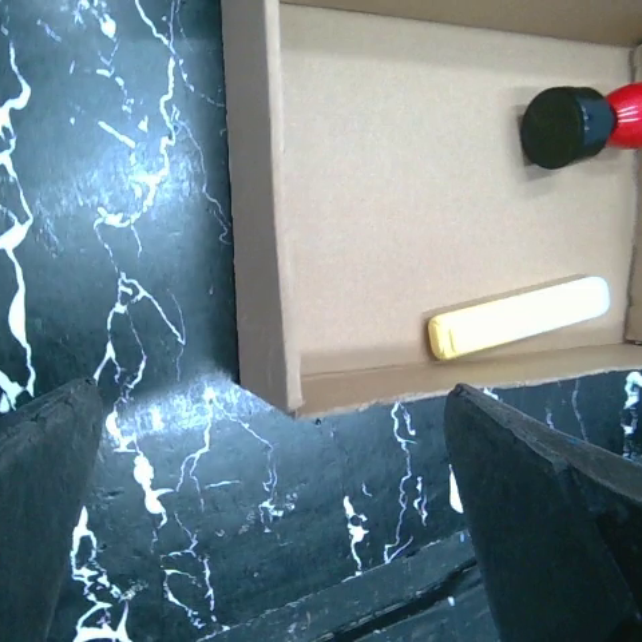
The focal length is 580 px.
Q: How far past the fingertips, in the pointing direction, is the box at x=401, y=221 (inches)? Just the number.
A: 5.9
Q: Left of the end effector or right of it, where's the box at x=401, y=221?
A: right
